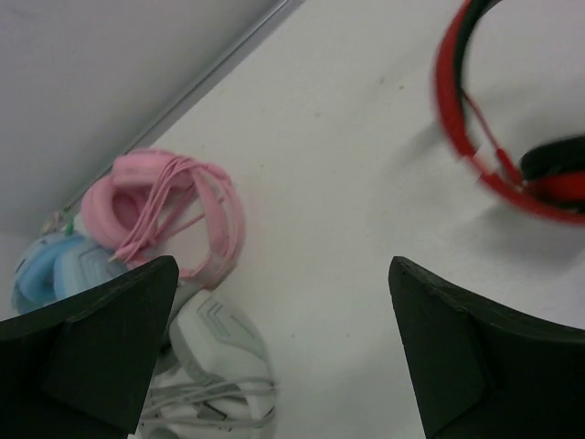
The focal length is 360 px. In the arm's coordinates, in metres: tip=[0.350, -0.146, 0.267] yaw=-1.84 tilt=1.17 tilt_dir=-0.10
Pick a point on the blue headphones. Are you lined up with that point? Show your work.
Blue headphones: pixel (61, 265)
Spot straight below the gripper: (381, 294)
Gap right in the image: about -0.381 m
Gap up in the image: about 0.040 m
Image right, in the arm's axes = (cos(yaw), sin(yaw)) = (cos(-1.84), sin(-1.84)) = (-0.266, -0.964)
Image up, in the arm's axes = (-sin(yaw), cos(yaw)) = (0.964, -0.266)
Move = gap right * image right + gap up * image up = -0.381 * (-0.266, -0.964) + 0.040 * (0.964, -0.266) = (0.140, 0.357) m
New position = tip + move = (0.350, -0.146) + (0.140, 0.357) = (0.490, 0.211) m
Length of the move = sqrt(0.140^2 + 0.357^2) = 0.383 m
Lined up (within 0.02 m)? 0.383 >= 0.02, so no
